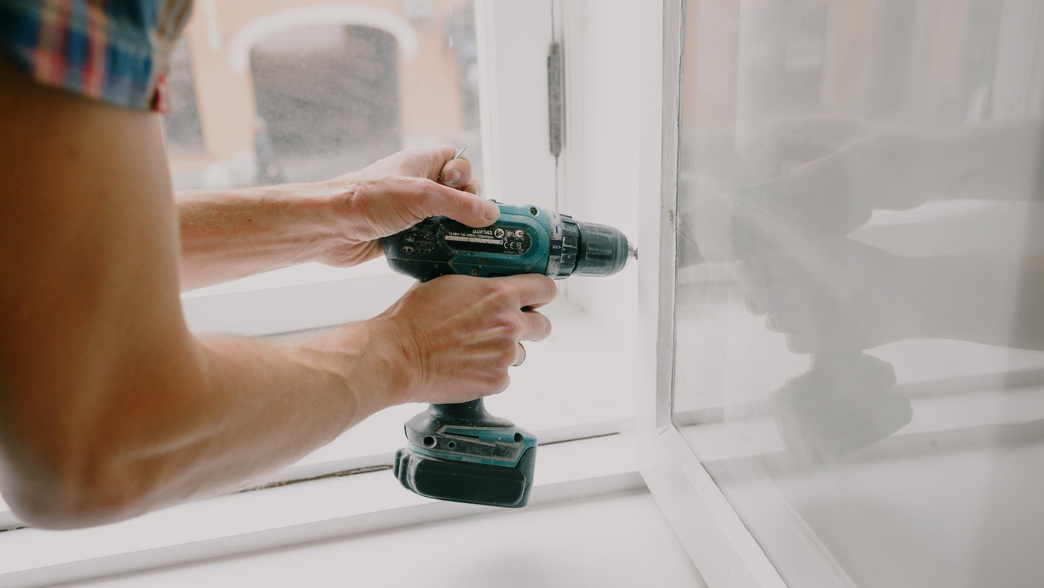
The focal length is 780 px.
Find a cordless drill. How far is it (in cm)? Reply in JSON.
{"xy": [468, 426], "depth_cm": 59.2}
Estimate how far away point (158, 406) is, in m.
0.350
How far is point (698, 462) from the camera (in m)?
0.575
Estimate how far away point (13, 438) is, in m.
0.328
